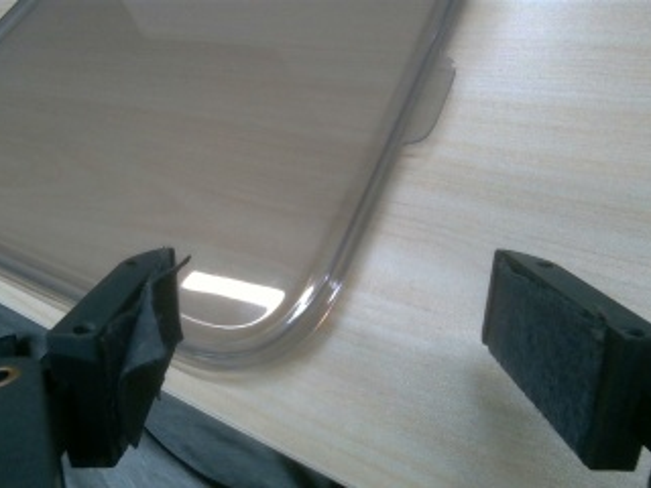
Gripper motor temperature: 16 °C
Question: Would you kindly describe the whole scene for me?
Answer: A see-through plastic lid-like object with a rounded corner and a small tab lies on a pale wood-grain surface, with a bright reflection near its corner. Two dark gripper fingers reach in from the left and right sides. Beyond the edge of the surface, at the lower left, there is a dark grey area.

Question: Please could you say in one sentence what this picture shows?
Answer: The picture shows a black gripper's two fingers above a light wood-grain surface with a clear plastic lid-like object on it.

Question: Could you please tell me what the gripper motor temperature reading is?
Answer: The gripper motor temperature is 16 °C.

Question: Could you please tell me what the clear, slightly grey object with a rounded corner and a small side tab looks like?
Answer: A transparent plastic lid

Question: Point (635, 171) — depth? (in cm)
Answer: ~14.5 cm.

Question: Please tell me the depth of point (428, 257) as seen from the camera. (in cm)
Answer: ~14.8 cm.

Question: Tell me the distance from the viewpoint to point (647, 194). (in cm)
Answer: ~14.1 cm.

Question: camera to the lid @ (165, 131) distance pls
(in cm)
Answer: ~21.2 cm.

